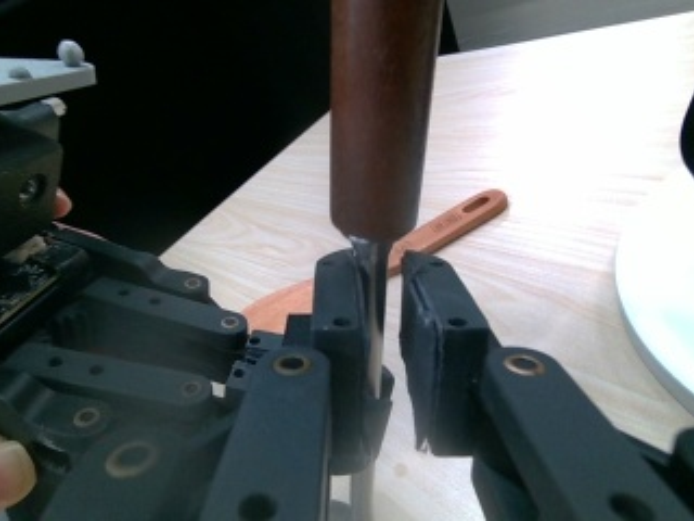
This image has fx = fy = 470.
depth check: the spot at pixel (x=601, y=294) beyond the spot at pixel (x=239, y=235)? Write 1 for yes and 0 for no.
0
What's the depth of the spot at pixel (x=512, y=79) in this frame (inches)?
17.7 inches.
Could you work out the distance between the spot at pixel (x=243, y=179) and the spot at pixel (x=350, y=113) (inches)?
56.6 inches.
Which is further off, the spot at pixel (x=68, y=380) or the wooden handle seen at (x=382, y=107)?
The spot at pixel (x=68, y=380).
Quick check: how far is the wooden handle seen at (x=382, y=107) from the spot at pixel (x=239, y=235) (inches)?
15.9 inches.
how far away is the spot at pixel (x=350, y=374) from the camera in this shot
(in inches)
3.1 inches.
hey which is further back, the spot at pixel (x=350, y=113) or the spot at pixel (x=243, y=179)
The spot at pixel (x=243, y=179).
